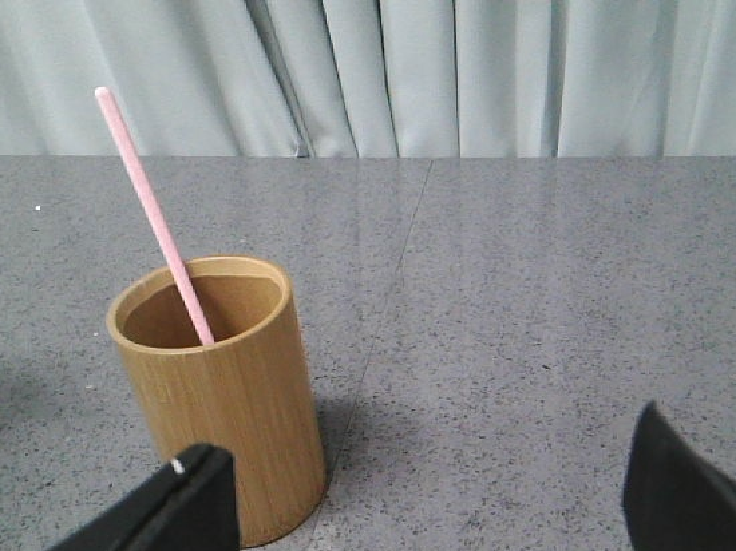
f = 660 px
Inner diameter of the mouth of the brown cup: 7.6cm
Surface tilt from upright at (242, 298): 7 deg
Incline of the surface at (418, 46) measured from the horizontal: 88 deg
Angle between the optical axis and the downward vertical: 58 deg
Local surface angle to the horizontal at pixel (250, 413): 90 deg
